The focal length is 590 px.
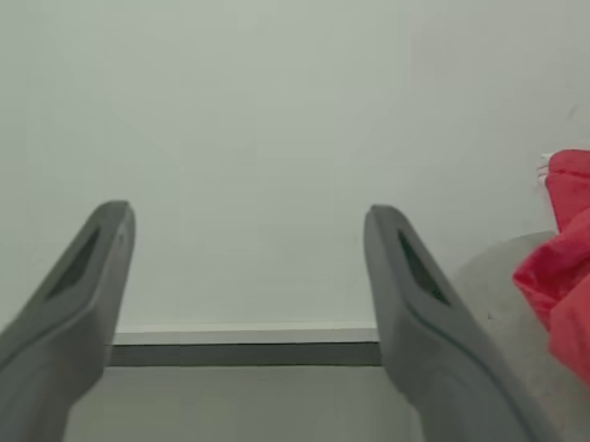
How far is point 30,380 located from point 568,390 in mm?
318

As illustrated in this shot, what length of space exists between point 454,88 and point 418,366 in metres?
0.595

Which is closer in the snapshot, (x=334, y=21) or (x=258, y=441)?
(x=334, y=21)

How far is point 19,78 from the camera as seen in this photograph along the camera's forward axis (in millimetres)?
650

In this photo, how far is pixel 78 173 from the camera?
0.704m

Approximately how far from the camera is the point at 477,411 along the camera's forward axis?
0.237 feet

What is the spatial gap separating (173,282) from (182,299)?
0.093 feet

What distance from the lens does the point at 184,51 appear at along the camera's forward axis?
0.628 metres

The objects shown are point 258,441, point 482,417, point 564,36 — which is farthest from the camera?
point 258,441

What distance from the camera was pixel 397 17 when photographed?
1.978 feet

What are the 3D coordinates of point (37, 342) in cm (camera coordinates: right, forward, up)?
(-3.4, 7.6, -1.6)

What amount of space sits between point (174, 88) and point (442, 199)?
0.338 metres

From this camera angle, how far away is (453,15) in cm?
60.0

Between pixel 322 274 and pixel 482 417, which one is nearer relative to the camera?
pixel 482 417

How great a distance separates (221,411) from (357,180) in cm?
34.8

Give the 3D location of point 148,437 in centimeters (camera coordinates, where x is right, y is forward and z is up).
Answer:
(-18.6, 73.6, -27.2)

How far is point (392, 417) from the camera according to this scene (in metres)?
0.742

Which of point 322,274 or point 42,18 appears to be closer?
point 42,18

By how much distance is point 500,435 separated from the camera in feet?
0.226

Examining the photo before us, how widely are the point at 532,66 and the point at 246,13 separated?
307mm

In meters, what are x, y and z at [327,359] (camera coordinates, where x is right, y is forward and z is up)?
(0.041, 0.817, -0.189)

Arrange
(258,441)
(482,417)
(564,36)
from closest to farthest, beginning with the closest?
(482,417)
(564,36)
(258,441)

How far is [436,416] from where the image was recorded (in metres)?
0.079
